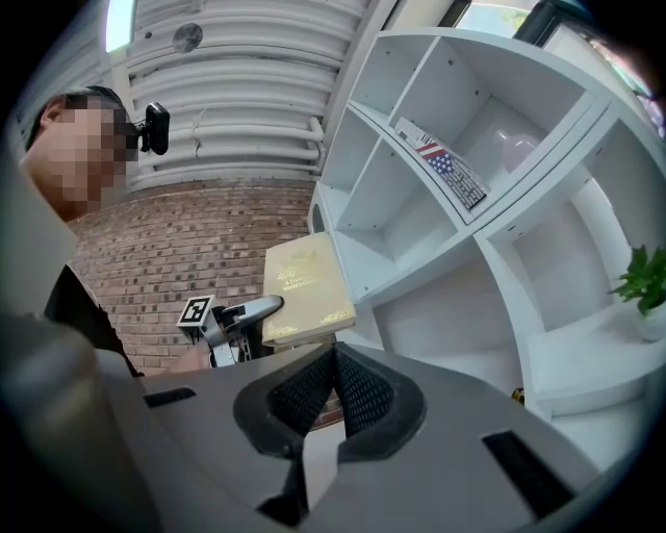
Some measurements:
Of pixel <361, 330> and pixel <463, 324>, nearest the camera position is pixel <463, 324>.
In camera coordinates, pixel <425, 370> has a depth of 6.5 cm.
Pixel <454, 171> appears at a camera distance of 18.8 cm.
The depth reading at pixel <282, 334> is 23.4 cm.
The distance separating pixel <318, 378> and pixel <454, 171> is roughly 31.0 cm.
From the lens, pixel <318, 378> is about 8.5 cm away.
